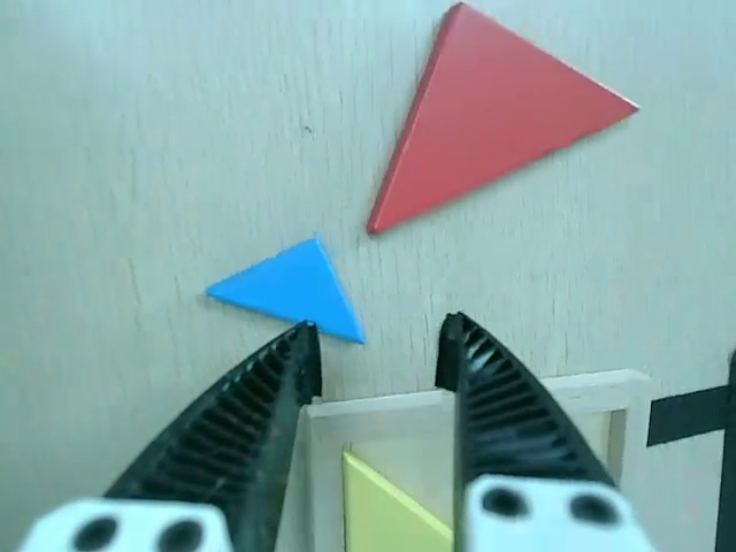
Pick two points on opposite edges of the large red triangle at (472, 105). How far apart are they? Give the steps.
Physical size: about 4.7 cm
Opposite edges: (437, 31), (505, 175)
Size in the image = sqrt((505 - 437)^2 + (175 - 31)^2) = 159 px
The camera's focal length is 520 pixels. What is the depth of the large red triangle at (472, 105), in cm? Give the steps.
Depth = focal length * physical size / size in the image = 520 * 4.7 / 159 = 15.4 cm
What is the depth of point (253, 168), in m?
0.148
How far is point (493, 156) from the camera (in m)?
0.161
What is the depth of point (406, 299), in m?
0.167
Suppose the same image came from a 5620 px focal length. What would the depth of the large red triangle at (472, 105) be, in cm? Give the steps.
Depth = focal length * physical size / size in the image = 5620 * 4.7 / 159 = 166.1 cm
